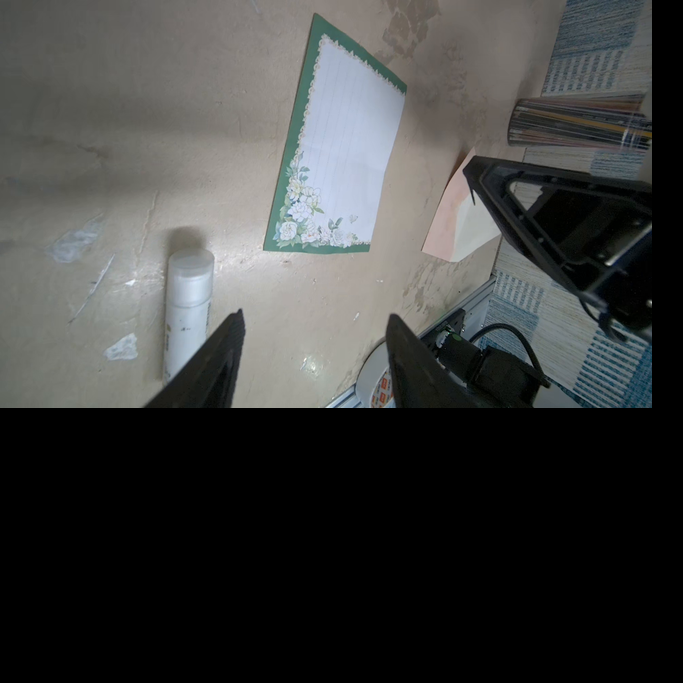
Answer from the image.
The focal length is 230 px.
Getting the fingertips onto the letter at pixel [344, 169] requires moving 3.1 centimetres to the right, 1.4 centimetres up and 13.8 centimetres forward.
